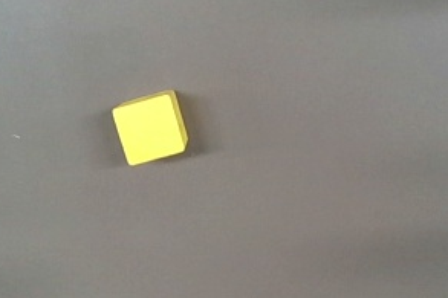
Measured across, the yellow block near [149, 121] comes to 5 centimetres.
